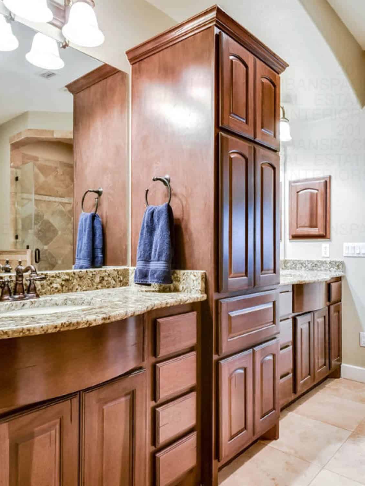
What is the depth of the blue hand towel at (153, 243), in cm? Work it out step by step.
Endpoints: (155, 205), (152, 284)
Real size ≈ 38.2 cm
Size in pixels = √((155 - 152)² + (284 - 205)²) = 79 px
Focal length ≈ 340 px
Distance = focal length · real size / size in pixels = 340 · 38.2 / 79 = 164.4 cm
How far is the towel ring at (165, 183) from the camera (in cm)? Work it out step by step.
Endpoints: (168, 175), (168, 205)
Real size ≈ 14.8 cm
Size in pixels = 205 - 175 = 30 px
Distance = focal length · real size / size in pixels = 340 · 14.8 / 30 = 167.7 cm
